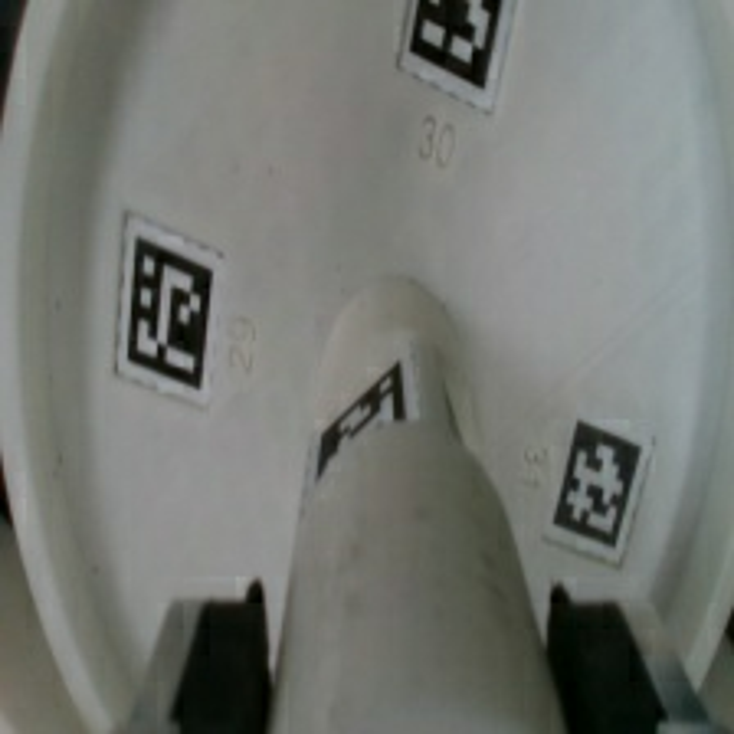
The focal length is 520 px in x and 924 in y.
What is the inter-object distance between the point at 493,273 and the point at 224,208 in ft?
0.238

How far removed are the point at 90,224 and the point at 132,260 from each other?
1.1 centimetres

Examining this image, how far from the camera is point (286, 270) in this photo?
13.9 centimetres

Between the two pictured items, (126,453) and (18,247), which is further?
(126,453)

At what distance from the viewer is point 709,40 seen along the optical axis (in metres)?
0.131

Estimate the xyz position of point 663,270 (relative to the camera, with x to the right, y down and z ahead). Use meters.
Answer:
(0.080, -0.014, 0.143)

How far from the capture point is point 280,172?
134 millimetres

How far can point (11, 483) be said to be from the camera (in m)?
0.135

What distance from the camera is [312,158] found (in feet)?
0.439

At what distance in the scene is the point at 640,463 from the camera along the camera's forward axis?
0.154m

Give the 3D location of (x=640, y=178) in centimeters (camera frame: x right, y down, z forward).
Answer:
(7.1, -2.7, 13.8)

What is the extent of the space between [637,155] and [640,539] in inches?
2.59

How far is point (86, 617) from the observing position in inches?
5.82

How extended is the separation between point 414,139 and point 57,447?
4.16 inches

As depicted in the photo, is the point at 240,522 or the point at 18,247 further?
the point at 240,522

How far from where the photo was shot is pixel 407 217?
5.43 inches

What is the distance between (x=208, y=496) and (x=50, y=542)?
0.041 m

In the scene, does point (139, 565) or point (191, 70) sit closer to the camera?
point (191, 70)

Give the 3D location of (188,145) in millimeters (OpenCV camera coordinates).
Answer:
(-47, -31, 132)

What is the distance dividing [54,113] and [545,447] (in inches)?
5.40

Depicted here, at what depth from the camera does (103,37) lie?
0.401 feet
